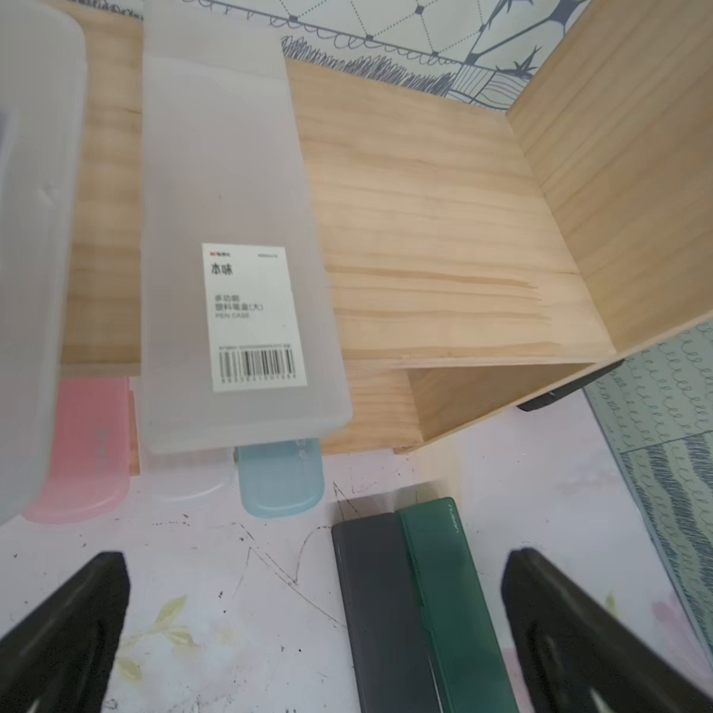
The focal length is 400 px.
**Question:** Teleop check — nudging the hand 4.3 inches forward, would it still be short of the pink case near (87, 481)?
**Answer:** Yes.

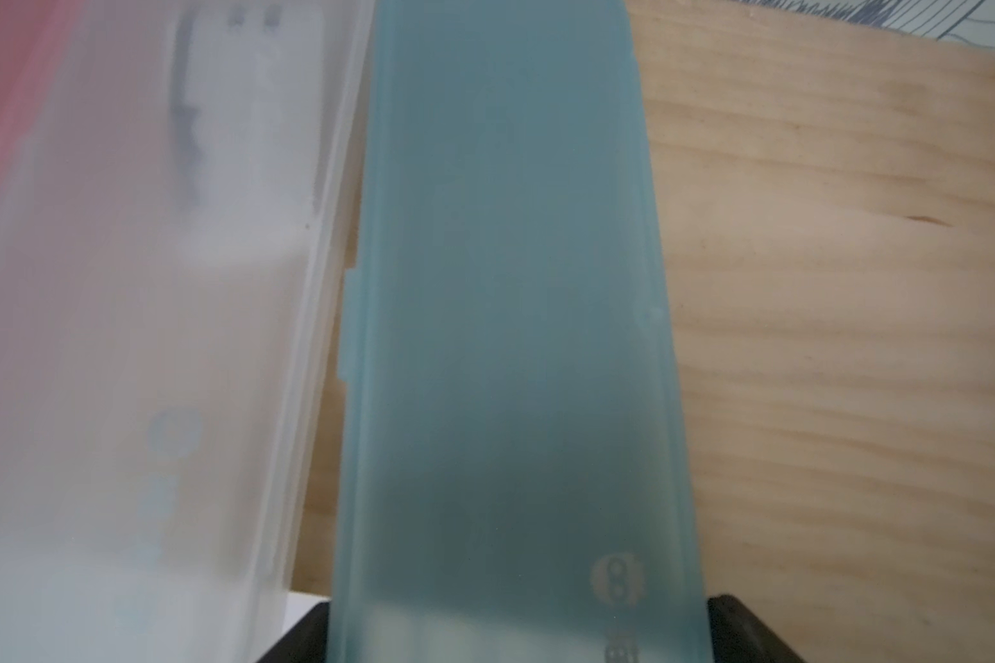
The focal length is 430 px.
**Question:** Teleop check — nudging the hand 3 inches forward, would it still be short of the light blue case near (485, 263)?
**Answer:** No.

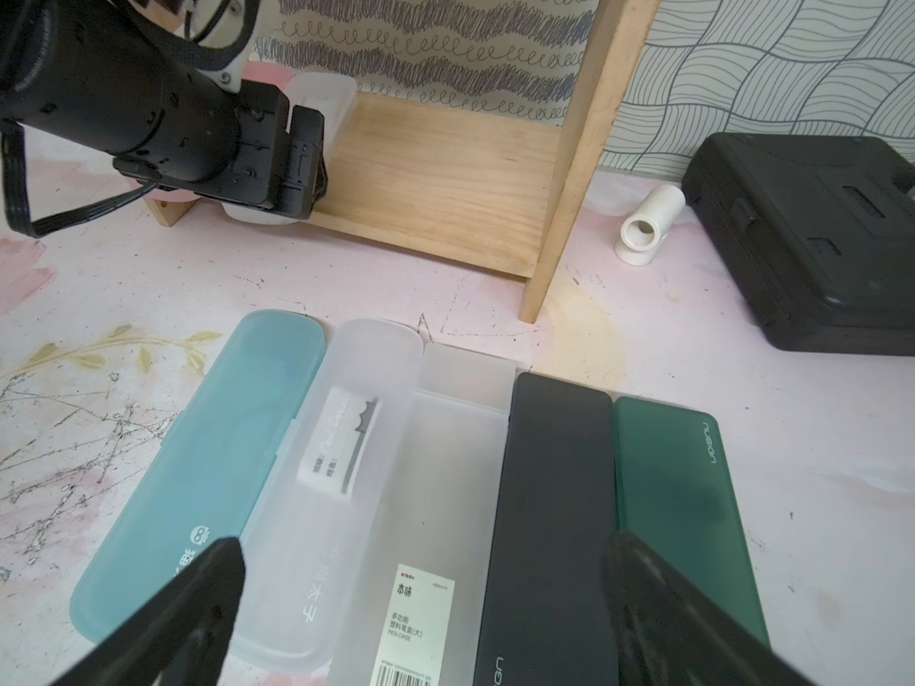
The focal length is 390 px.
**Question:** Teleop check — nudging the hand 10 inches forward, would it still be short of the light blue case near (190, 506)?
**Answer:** No.

